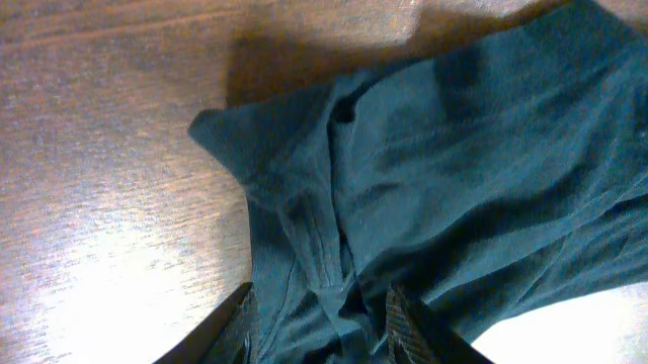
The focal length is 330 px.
Please report the distance between the fingertips and the fabric at pixel (439, 173). I need it in inches. No need to be exact. Don't use digits.
Three inches.
